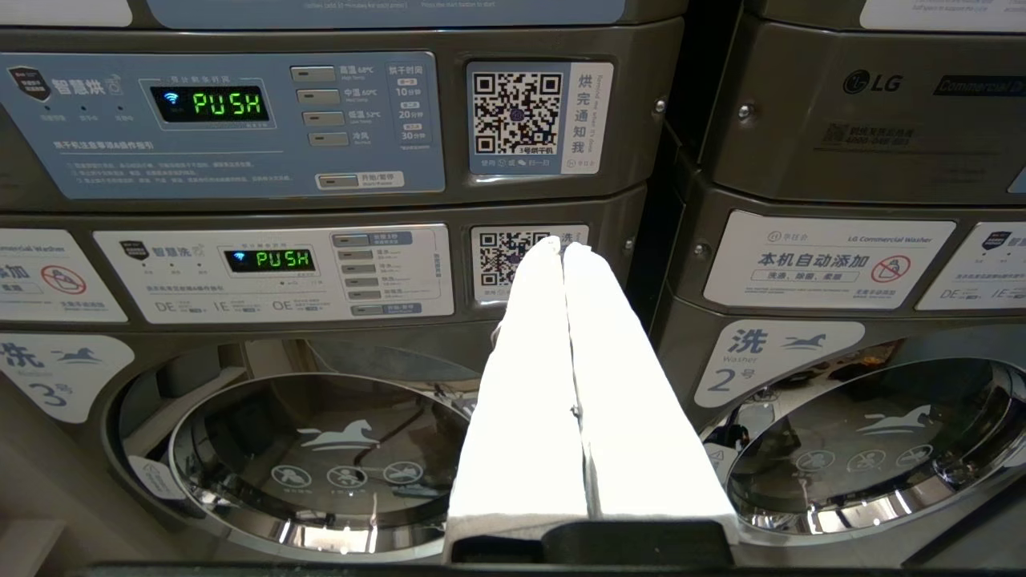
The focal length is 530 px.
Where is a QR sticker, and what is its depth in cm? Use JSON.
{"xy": [518, 97], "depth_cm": 36.4}
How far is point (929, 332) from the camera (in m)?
0.54
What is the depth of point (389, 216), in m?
0.42
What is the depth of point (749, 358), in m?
0.57
